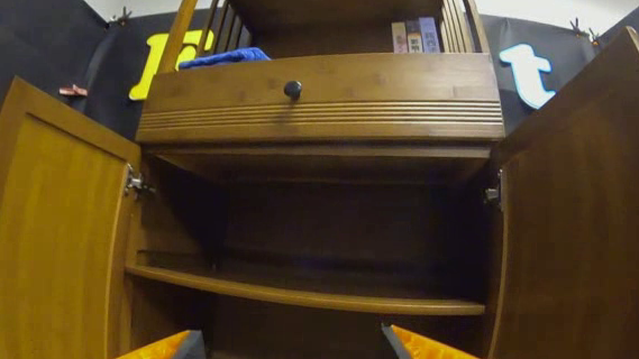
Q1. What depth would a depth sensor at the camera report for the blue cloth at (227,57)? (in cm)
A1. 59.5 cm.

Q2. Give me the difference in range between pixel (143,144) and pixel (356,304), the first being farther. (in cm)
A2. 8.4 cm.

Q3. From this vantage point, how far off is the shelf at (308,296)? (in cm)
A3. 47.6 cm.

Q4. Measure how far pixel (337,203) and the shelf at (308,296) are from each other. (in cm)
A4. 37.7 cm.

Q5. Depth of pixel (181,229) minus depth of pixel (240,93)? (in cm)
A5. 15.4 cm.

